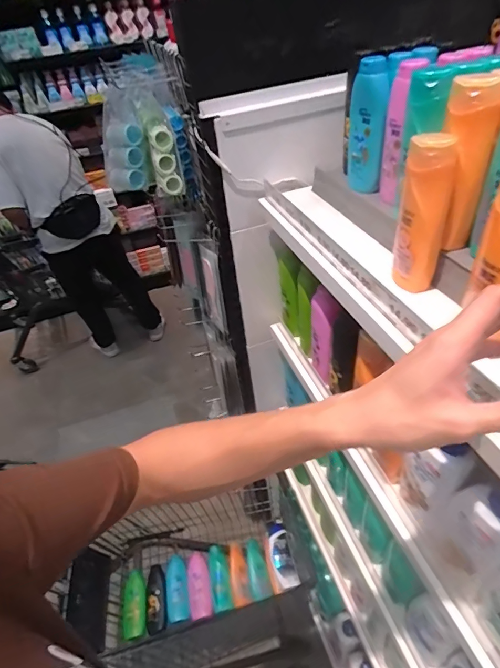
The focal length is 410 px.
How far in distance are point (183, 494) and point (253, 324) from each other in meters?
0.573

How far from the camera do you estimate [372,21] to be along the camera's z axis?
2.217ft

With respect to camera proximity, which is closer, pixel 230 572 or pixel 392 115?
pixel 392 115

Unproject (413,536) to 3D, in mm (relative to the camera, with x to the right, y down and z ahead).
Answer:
(220, 272, 550)

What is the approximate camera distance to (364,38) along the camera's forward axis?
69.4cm

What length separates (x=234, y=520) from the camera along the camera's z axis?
120.5cm

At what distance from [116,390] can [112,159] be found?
5.238 feet

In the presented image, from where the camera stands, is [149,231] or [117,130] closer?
[117,130]

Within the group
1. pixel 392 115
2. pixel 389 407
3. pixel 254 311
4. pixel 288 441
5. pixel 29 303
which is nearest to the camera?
pixel 389 407

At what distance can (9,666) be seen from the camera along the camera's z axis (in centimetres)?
26.4

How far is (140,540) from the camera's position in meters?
1.190

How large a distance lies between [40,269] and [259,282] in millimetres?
1706

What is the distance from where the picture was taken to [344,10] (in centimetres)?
65.2

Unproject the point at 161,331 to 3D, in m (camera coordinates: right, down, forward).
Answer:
(-0.489, -0.016, 2.254)

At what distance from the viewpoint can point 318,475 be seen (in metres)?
0.975

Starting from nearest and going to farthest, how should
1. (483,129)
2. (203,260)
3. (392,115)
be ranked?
(483,129), (392,115), (203,260)

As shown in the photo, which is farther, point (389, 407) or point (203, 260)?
point (203, 260)

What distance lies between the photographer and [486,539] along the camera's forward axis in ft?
1.355

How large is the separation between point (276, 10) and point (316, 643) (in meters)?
1.549

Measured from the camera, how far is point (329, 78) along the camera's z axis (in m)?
0.662

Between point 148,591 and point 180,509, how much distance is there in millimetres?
208

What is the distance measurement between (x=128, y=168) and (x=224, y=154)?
0.162 m

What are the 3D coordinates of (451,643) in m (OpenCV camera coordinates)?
(0.290, 0.444, 0.587)
